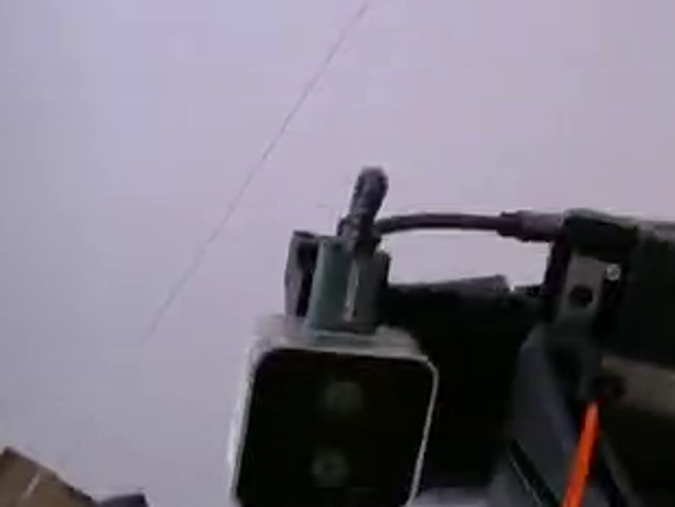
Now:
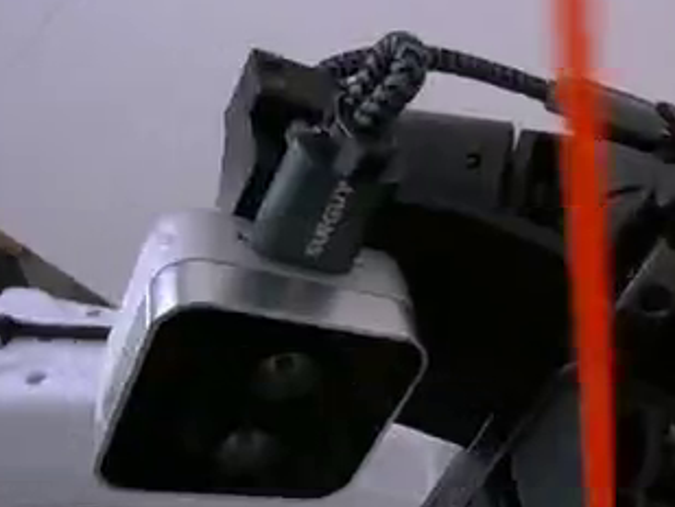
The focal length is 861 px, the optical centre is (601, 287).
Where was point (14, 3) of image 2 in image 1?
[137, 308]
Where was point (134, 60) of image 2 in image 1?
[236, 340]
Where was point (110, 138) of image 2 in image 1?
[218, 413]
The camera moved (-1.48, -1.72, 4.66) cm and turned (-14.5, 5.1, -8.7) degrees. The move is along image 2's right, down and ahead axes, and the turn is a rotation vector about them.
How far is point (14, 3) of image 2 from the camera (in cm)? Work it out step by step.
Same point in image 1: (137, 308)
Lens distortion: too large to triangulate
Depth by eye ≈ 68.5 cm
